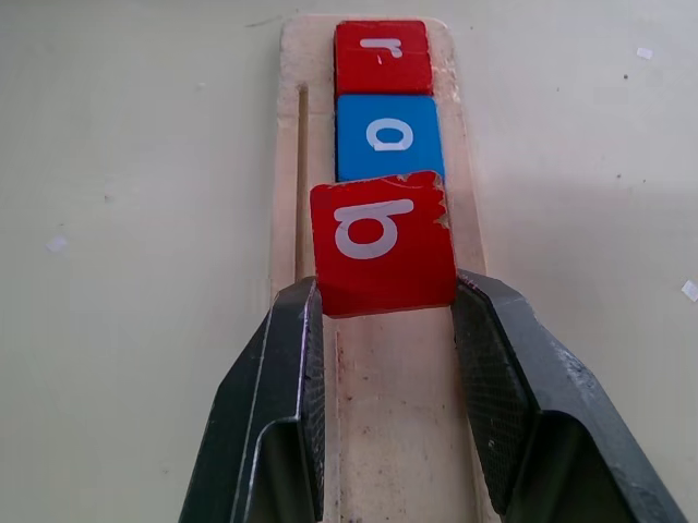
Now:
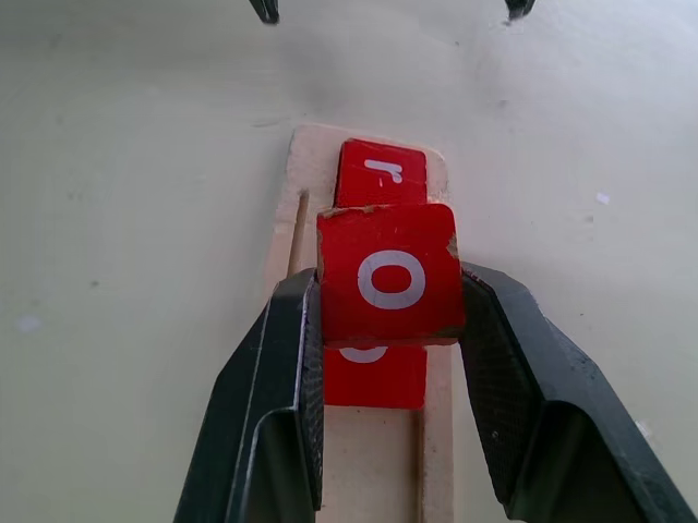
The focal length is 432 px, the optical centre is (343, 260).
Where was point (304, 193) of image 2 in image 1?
[303, 87]
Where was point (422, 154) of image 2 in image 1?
[421, 23]
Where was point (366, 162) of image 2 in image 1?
[362, 42]
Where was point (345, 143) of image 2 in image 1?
[337, 27]
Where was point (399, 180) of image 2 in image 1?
[399, 54]
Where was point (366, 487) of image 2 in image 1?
[400, 353]
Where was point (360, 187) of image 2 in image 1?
[358, 71]
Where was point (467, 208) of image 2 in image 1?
[478, 76]
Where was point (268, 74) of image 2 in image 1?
out of view
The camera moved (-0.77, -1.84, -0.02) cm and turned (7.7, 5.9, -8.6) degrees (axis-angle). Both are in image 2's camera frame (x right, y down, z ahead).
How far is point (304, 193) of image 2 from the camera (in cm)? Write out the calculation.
In image 1: (303, 87)
Lens distortion: small
With the camera's turn undone = (303, 87) rotated by (-7.7, -5.9, 8.6) degrees = (282, 142)
Parallax in y = 142 − 193 = -51 px
Pixels from centre = 142 − 260 = -118 px
Depth = (focal length × move down − pixels from centre × move ahead) ÷ parallax = (432 × (-1.84) − (-118) × (-0.02)) ÷ (-51) = (-794.88 − 2.36) ÷ (-51) = -797.24 ÷ (-51) = 15.6 cm
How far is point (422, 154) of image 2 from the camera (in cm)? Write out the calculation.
In image 1: (421, 23)
Lens distortion: small
With the camera's turn undone = (421, 23) rotated by (-7.7, -5.9, 8.6) degrees = (400, 106)
Parallax in y = 106 − 154 = -48 px
Pixels from centre = 106 − 260 = -154 px
Depth = (focal length × move down − pixels from centre × move ahead) ÷ parallax = (432 × (-1.84) − (-154) × (-0.02)) ÷ (-48) = (-794.88 − 3.08) ÷ (-48) = -797.96 ÷ (-48) = 16.6 cm
